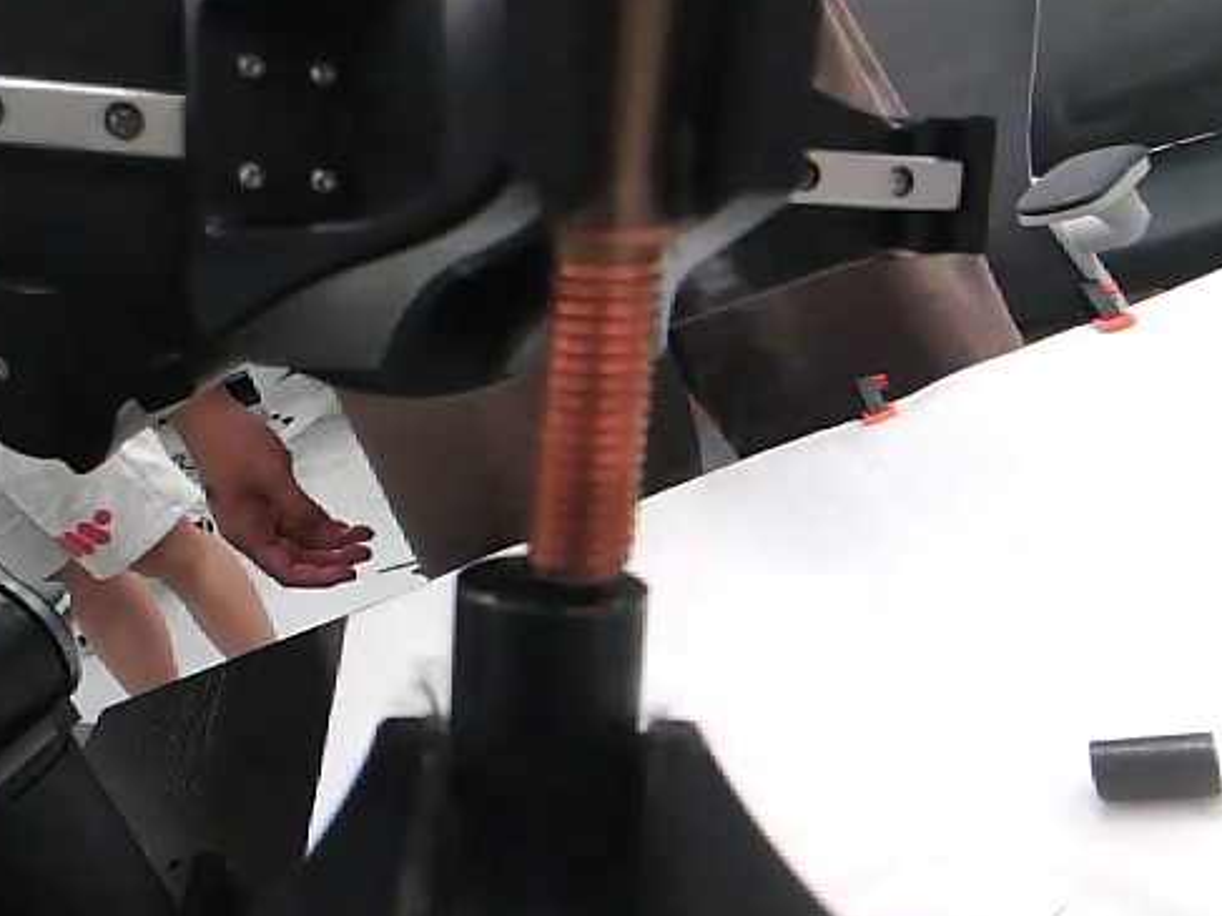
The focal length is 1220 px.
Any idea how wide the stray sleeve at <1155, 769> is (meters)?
0.019 m
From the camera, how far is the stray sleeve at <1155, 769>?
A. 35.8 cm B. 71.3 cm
A
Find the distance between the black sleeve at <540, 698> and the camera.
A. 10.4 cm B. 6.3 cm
A
